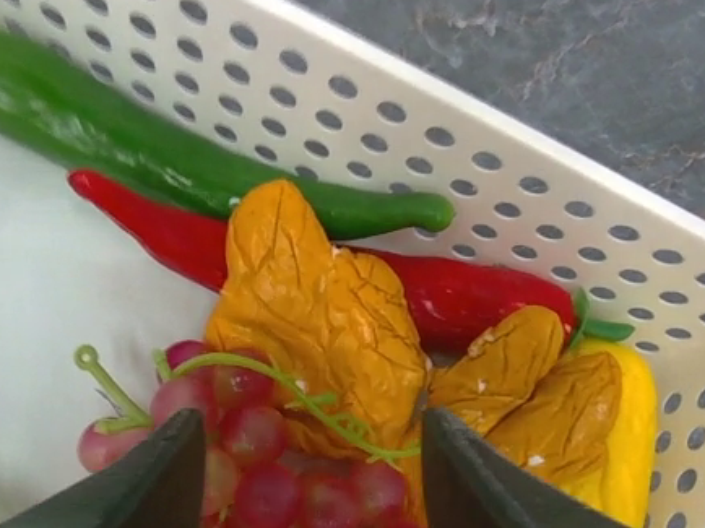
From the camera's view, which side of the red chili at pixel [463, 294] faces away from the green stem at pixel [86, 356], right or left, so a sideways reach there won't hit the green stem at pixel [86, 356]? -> right
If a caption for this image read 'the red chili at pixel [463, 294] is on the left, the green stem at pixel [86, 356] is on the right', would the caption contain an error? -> yes
